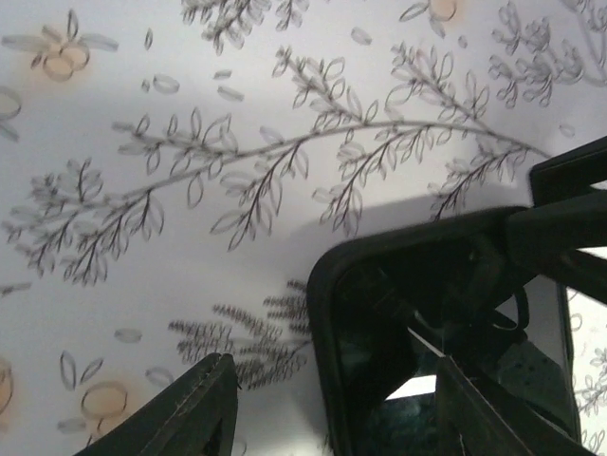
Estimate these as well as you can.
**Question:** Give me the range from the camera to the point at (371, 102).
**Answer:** about 10.7 cm

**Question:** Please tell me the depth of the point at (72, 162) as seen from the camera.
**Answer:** about 8.8 cm

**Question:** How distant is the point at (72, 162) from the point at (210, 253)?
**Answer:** about 3.4 cm

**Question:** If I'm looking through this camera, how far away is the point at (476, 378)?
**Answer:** about 7.5 cm

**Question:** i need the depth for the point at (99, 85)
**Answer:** about 8.8 cm

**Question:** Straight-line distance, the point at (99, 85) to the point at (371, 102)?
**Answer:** about 6.3 cm

